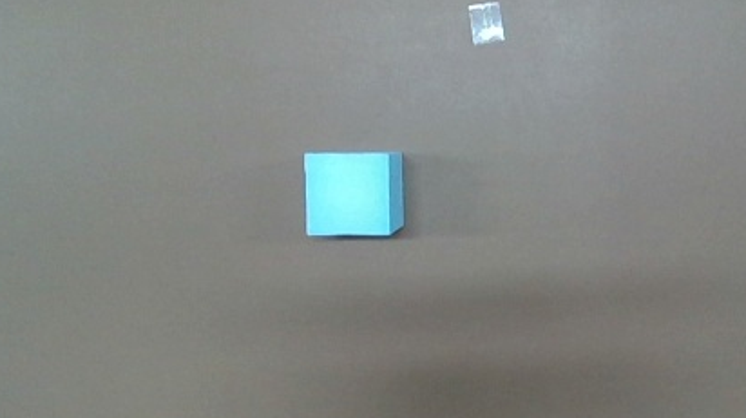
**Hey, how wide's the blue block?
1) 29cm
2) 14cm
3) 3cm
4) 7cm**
4

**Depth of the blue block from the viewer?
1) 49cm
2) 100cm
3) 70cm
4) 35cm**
1

